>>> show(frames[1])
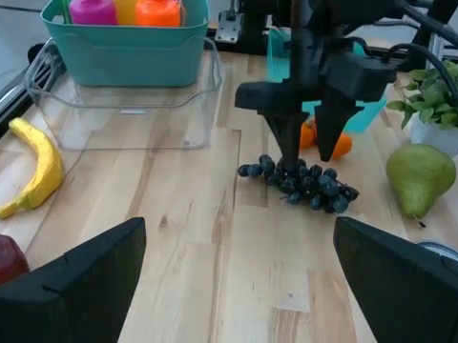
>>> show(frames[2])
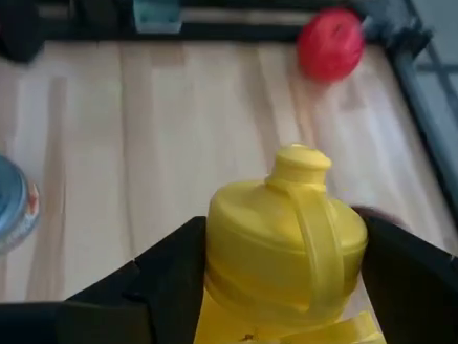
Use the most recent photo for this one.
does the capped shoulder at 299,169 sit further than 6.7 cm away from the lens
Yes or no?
Yes.
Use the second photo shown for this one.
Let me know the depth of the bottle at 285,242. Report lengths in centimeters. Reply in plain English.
The camera is separated from the bottle at 285,242 by 8.4 cm.
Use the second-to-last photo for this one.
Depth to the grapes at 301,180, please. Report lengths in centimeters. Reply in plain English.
As far as I can tell, the grapes at 301,180 are 39.9 cm from the camera.
